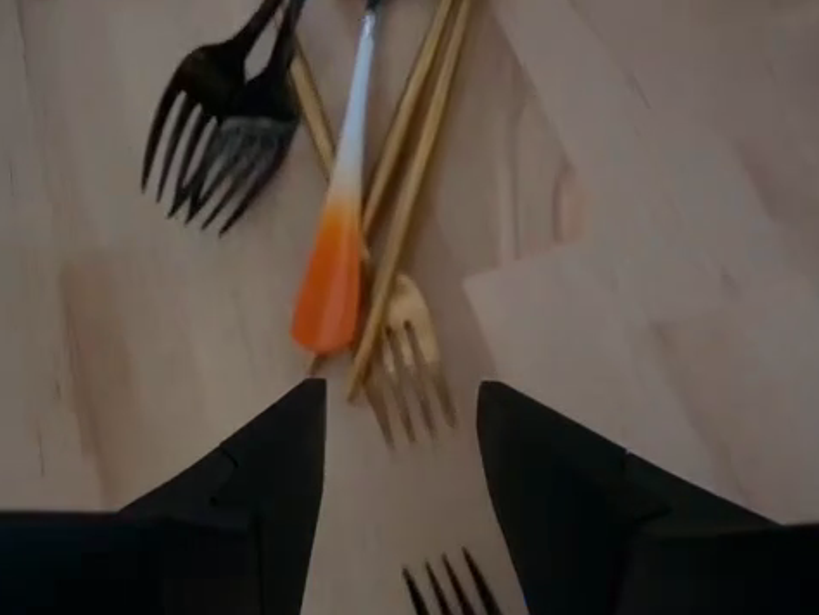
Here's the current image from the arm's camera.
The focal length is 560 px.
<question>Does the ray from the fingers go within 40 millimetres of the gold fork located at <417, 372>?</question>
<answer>Yes</answer>
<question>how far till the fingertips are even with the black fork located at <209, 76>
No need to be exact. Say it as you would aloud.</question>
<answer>One hundred twenty-one millimetres</answer>
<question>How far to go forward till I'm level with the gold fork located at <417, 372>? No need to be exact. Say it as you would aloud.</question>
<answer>Sixty-three millimetres</answer>
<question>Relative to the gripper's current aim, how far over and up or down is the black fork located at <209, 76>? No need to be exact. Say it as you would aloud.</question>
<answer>Sixty-five millimetres left, sixty-eight millimetres up</answer>
